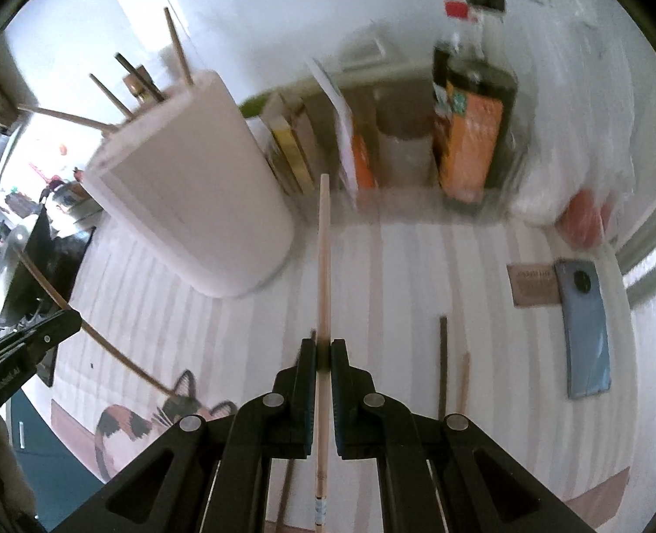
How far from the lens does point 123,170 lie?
0.130 metres

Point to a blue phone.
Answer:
(586,326)

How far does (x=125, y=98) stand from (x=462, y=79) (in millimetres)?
388

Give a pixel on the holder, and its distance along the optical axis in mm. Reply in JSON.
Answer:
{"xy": [194, 191], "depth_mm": 175}

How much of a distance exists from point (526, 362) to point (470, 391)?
0.062 meters

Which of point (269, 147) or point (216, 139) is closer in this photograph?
point (216, 139)

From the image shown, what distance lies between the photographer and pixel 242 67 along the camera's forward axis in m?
0.218

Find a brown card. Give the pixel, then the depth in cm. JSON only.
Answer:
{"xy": [534, 285], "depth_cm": 21.6}

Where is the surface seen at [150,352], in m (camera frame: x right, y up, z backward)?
(-0.196, -0.093, -0.239)

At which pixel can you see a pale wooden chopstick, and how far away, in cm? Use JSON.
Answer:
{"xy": [323, 261], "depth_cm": 13.4}

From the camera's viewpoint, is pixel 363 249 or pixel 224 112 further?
pixel 363 249

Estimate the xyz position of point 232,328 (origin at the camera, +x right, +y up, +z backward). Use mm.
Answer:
(-89, -57, -234)

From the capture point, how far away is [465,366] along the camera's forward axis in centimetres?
19.8

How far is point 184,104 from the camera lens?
0.451 feet

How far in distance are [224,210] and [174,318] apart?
136mm

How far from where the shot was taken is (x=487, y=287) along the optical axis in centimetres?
22.5

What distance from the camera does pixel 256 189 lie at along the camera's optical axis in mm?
226

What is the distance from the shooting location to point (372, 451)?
6.2 centimetres

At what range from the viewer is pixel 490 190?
22.7cm

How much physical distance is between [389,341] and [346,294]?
0.195ft
